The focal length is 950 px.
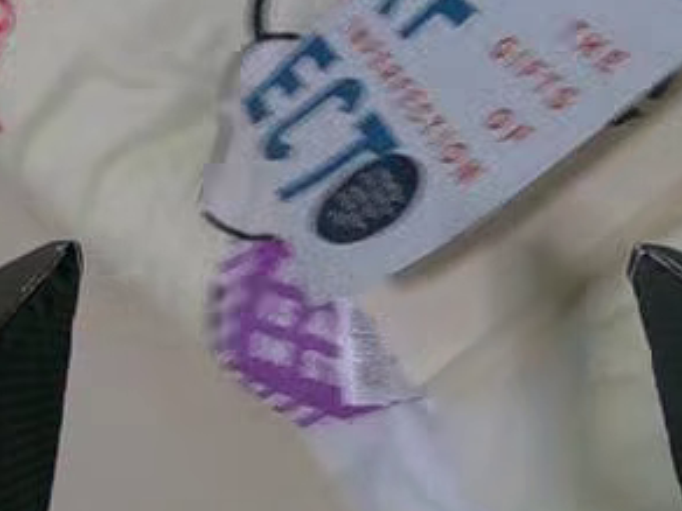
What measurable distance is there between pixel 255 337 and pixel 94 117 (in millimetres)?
114

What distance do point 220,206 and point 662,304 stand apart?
21.0 cm

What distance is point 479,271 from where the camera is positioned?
26.2cm

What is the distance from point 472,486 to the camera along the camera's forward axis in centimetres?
24.8

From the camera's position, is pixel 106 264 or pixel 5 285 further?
pixel 106 264

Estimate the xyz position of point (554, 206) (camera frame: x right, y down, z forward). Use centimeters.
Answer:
(5.6, -1.4, 25.4)

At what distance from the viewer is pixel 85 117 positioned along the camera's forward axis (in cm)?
35.1

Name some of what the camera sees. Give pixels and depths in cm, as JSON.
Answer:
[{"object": "paperback book", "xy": [585, 15], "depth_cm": 24.7}]

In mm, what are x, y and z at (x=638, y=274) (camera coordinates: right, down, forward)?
(36, 2, 118)

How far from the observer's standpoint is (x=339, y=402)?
27.9 centimetres

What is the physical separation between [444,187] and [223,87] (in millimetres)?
111

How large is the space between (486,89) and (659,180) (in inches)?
1.95

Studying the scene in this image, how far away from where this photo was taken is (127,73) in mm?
348

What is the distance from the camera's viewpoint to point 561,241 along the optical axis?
0.822 ft

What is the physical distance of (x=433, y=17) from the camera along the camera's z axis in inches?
11.11

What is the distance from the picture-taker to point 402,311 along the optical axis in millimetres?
269

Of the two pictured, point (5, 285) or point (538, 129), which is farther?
point (538, 129)
